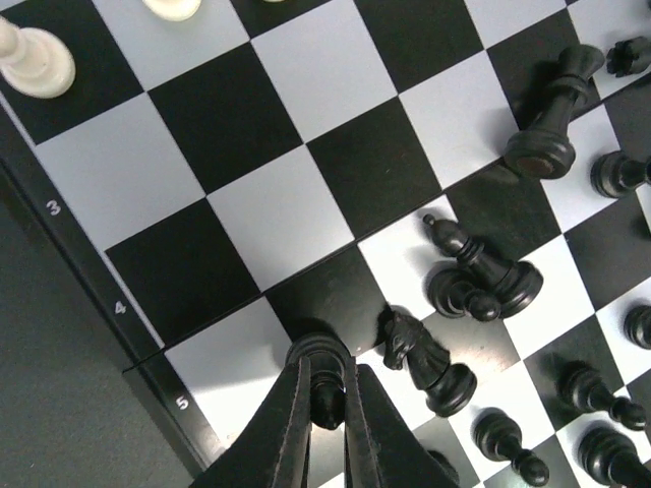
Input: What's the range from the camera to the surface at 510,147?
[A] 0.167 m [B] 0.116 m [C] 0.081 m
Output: [B] 0.116 m
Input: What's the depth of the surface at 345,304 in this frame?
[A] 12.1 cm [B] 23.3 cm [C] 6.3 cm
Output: [A] 12.1 cm
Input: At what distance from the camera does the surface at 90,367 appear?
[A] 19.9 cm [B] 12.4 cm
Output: [B] 12.4 cm
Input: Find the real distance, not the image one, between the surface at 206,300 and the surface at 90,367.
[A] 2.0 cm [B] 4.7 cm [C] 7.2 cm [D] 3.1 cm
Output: [B] 4.7 cm
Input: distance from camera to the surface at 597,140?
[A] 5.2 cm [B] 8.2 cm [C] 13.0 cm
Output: [C] 13.0 cm
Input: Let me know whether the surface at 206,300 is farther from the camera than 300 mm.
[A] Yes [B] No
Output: [B] No
